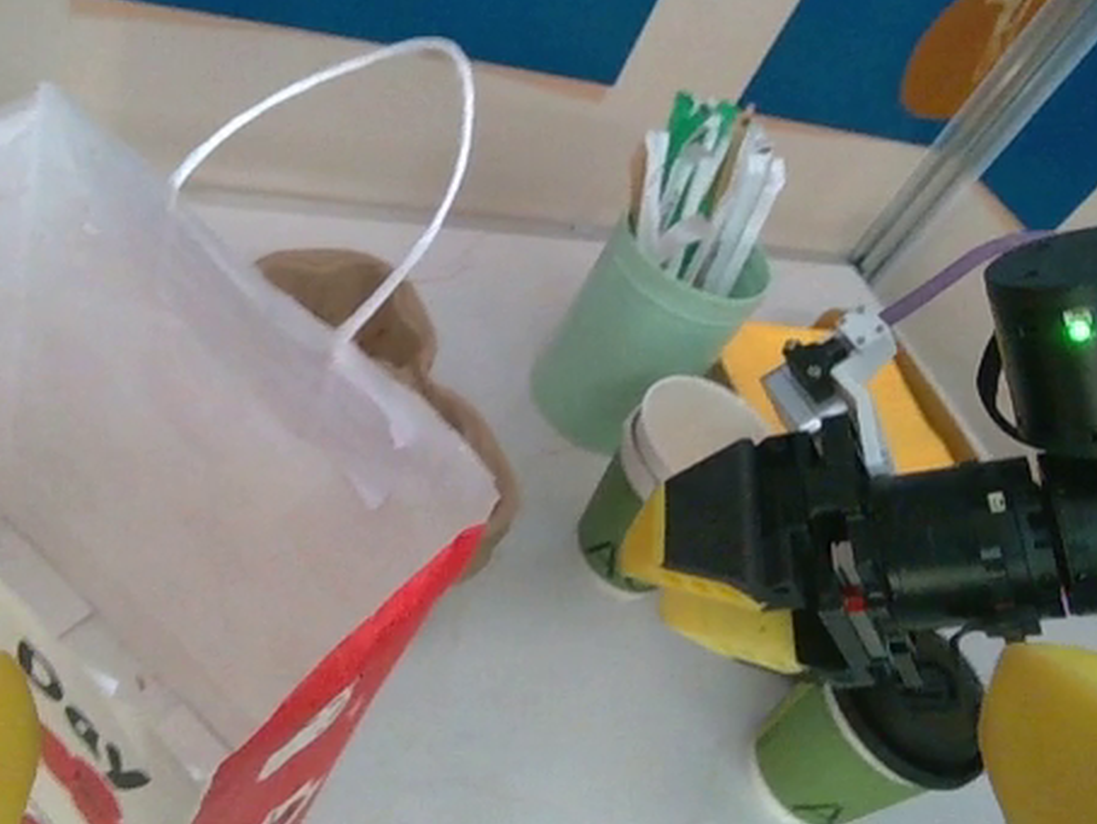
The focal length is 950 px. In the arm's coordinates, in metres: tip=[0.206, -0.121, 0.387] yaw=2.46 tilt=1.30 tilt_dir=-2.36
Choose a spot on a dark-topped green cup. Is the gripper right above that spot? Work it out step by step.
Dark-topped green cup: pixel (834, 769)
Where the gripper would land: below the picture
Offset right in the picture: about 0.293 m
Offset up in the picture: about 0.160 m
Picture right, in the arm's axes = (cos(yaw), sin(yaw)) = (cos(2.46), sin(2.46)) = (-0.777, 0.630)
Picture up, in the arm's axes = (-sin(yaw), cos(yaw)) = (-0.630, -0.777)
Move = offset right * picture right + offset up * picture up = 0.293 * (-0.777, 0.630) + 0.160 * (-0.630, -0.777) = (-0.328, 0.060) m
Goal = tip + move = (0.206, -0.121) + (-0.328, 0.060) = (-0.122, -0.061) m
Distance to move = sqrt((-0.328)^2 + 0.060^2) = 0.333 m
Lined up (within 0.02 m)? 0.333 >= 0.02, so no
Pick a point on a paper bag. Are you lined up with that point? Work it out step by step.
Paper bag: pixel (201, 564)
Where the gripper would land: below the picture
Offset right in the picture: about -0.029 m
Offset up in the picture: about 0.180 m
Picture right, in the arm's axes = (cos(yaw), sin(yaw)) = (cos(2.46), sin(2.46)) = (-0.777, 0.630)
Picture up, in the arm's axes = (-sin(yaw), cos(yaw)) = (-0.630, -0.777)
Move = offset right * picture right + offset up * picture up = -0.029 * (-0.777, 0.630) + 0.180 * (-0.630, -0.777) = (-0.091, -0.158) m
Goal = tip + move = (0.206, -0.121) + (-0.091, -0.158) = (0.115, -0.279) m
Distance to move = sqrt((-0.091)^2 + (-0.158)^2) = 0.182 m
Lined up (within 0.02 m)? 0.182 >= 0.02, so no
